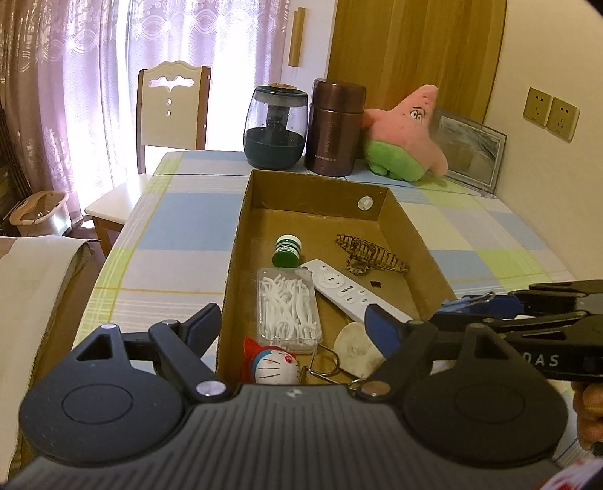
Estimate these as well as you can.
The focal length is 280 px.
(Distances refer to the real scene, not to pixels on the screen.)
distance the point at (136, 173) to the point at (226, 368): 57 in.
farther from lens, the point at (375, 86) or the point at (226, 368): The point at (375, 86).
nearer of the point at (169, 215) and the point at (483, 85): The point at (169, 215).
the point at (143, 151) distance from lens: 46 in.
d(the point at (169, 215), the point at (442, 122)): 26 in.
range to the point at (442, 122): 24 in.
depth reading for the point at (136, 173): 51 in.
